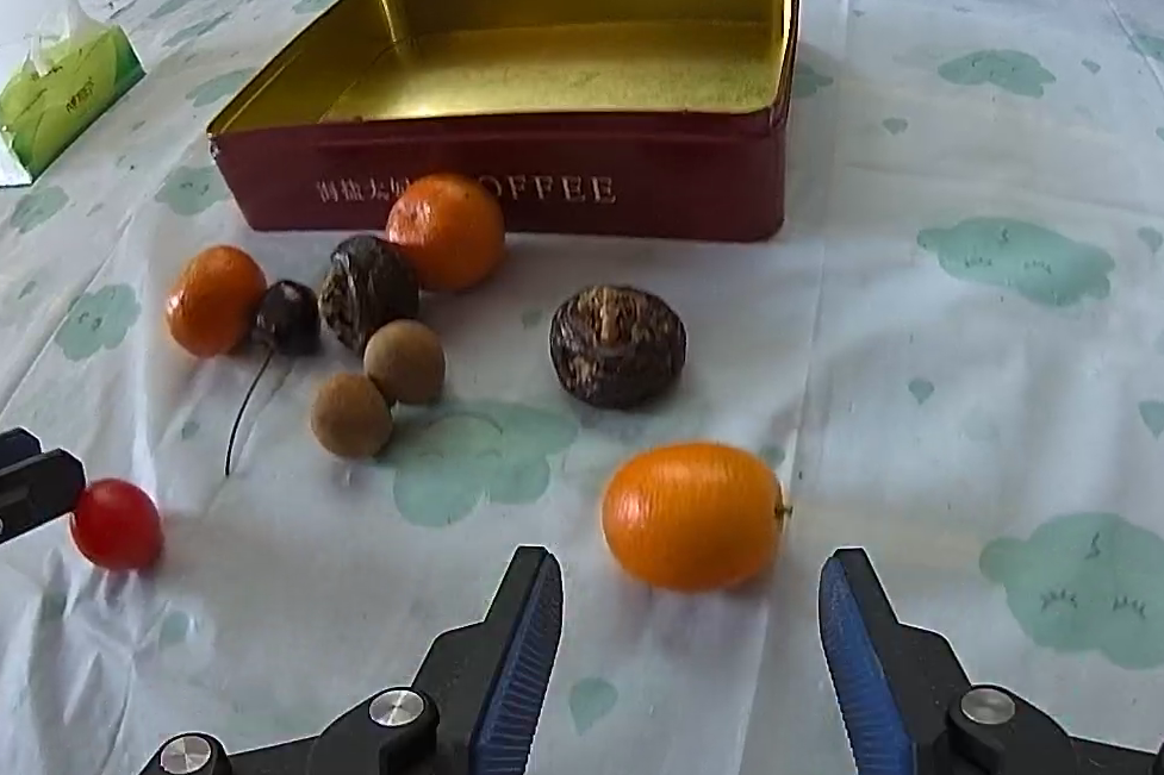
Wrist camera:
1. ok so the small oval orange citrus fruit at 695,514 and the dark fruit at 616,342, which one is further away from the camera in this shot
the dark fruit
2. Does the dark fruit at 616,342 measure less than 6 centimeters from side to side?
yes
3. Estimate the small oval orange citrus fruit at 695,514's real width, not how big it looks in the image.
4.1 centimeters
